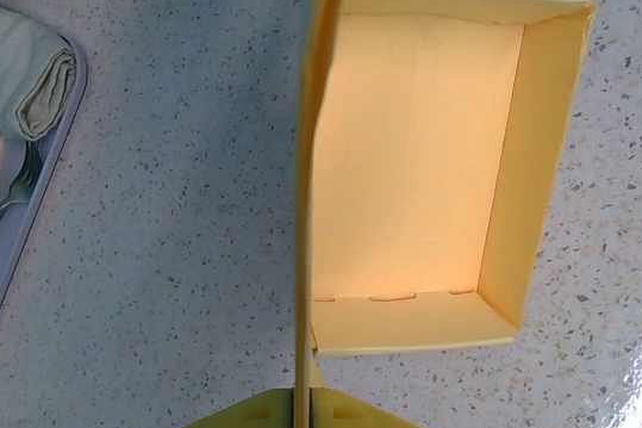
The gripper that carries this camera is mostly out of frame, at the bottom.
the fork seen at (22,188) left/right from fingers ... left 22.8 cm
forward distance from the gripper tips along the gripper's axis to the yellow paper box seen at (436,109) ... 15.3 cm
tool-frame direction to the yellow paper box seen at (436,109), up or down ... up
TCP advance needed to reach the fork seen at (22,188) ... 28.1 cm
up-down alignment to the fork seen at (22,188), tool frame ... down 5.6 cm
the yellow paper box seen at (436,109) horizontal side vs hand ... right
